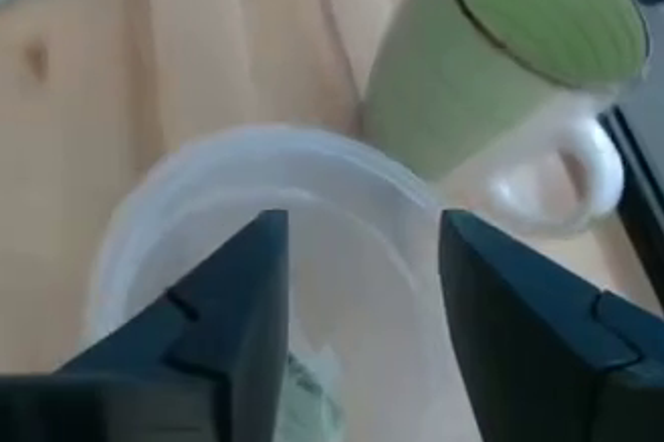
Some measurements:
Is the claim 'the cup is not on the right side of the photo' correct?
No.
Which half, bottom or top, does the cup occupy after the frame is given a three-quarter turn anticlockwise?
Bottom.
